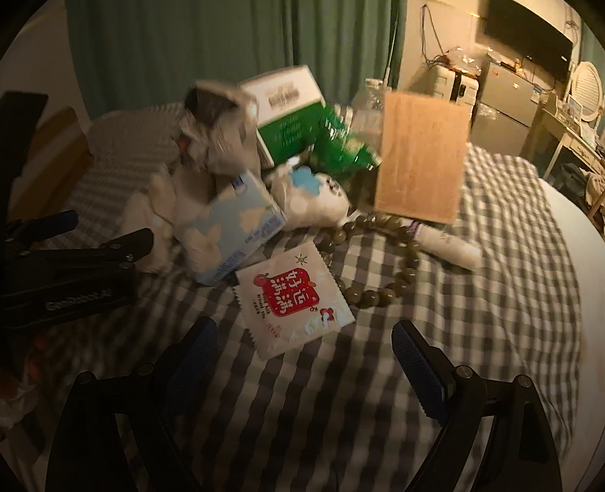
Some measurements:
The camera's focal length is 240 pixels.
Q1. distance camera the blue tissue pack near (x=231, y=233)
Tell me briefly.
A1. Maybe 14.5cm.

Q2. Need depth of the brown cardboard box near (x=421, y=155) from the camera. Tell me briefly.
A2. Roughly 16.0cm from the viewpoint.

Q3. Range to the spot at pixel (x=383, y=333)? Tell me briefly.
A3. Close to 13.7cm.

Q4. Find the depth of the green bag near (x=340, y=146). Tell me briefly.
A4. Roughly 17.4cm.

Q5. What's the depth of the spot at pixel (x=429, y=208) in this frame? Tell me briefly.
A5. Somewhere near 17.4cm.

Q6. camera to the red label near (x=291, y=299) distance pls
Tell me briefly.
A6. 14.6cm, roughly.

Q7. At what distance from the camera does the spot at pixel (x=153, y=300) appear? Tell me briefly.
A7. 15.8cm from the camera.

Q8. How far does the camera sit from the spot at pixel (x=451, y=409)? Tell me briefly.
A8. Looks like 5.3cm.

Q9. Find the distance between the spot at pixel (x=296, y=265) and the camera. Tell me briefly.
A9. Somewhere near 15.9cm.

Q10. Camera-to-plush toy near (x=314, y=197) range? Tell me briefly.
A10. Roughly 15.9cm.

